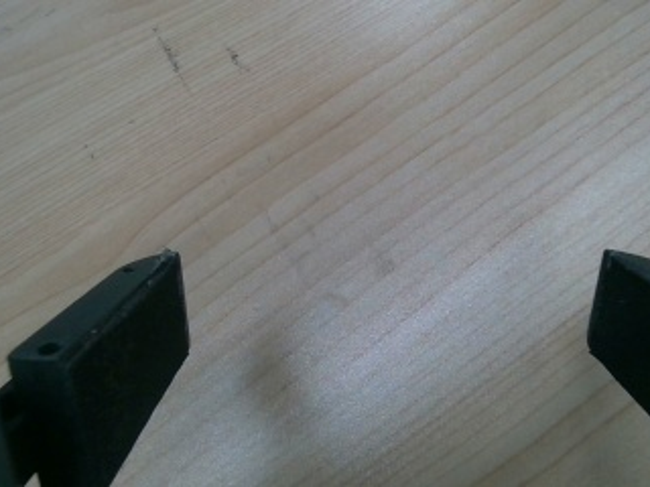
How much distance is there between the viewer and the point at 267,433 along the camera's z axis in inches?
4.68

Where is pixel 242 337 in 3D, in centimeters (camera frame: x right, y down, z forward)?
(-2.4, 2.8, 13.0)

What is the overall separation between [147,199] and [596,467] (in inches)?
5.99

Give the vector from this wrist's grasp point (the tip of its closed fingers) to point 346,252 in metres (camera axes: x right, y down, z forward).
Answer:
(-0.007, -0.005, 0.020)

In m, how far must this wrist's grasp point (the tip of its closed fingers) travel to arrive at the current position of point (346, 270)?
0.020

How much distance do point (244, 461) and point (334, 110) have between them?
0.371ft

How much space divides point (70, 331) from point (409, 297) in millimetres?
86

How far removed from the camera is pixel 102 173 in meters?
0.160

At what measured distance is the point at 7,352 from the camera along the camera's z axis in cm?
14.1

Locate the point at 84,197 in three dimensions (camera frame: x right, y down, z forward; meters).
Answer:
(-0.085, -0.016, 0.158)

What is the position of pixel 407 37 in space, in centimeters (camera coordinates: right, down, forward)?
(3.0, -7.5, 16.0)

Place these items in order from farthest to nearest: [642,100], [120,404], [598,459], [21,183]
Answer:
[21,183] > [642,100] > [598,459] > [120,404]

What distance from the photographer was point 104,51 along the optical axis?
0.184 meters

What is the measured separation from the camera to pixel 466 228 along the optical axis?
130mm

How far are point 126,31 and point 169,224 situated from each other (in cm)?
9.6

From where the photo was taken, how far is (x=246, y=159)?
0.152m

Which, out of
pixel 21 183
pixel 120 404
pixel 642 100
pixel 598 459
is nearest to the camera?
pixel 120 404

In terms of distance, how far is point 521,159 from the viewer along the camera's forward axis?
0.442 feet

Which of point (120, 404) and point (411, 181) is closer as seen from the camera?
point (120, 404)

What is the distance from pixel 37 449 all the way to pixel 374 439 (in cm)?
7.7

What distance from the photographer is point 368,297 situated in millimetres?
127

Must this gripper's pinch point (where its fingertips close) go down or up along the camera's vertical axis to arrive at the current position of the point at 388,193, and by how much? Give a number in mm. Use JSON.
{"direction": "up", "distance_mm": 23}

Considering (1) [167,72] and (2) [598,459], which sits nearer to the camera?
(2) [598,459]

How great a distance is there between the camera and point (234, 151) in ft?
0.506

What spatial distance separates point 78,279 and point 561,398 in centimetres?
14.8

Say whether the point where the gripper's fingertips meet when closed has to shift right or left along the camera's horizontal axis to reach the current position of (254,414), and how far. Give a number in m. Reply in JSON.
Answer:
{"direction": "left", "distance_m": 0.032}
